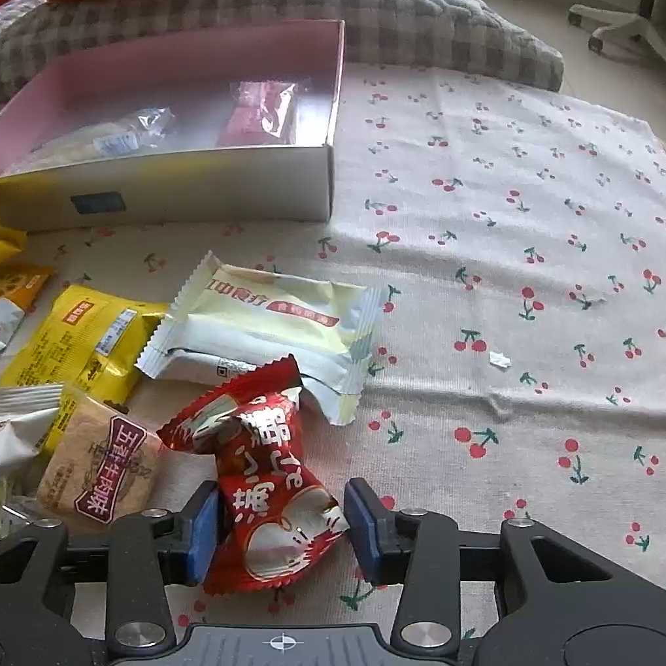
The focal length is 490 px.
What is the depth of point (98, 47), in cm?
33.0
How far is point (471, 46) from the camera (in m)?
0.316
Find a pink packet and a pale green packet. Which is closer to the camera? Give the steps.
Pink packet: pixel (259, 106), depth ~ 26.4 cm
Pale green packet: pixel (276, 323), depth ~ 19.3 cm
Depths: 19.3 < 26.4
Closer: pale green packet
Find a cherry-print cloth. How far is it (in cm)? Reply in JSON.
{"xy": [545, 249], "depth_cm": 22.3}
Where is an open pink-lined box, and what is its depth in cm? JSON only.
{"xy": [186, 186], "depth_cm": 23.0}
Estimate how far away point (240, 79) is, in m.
0.340
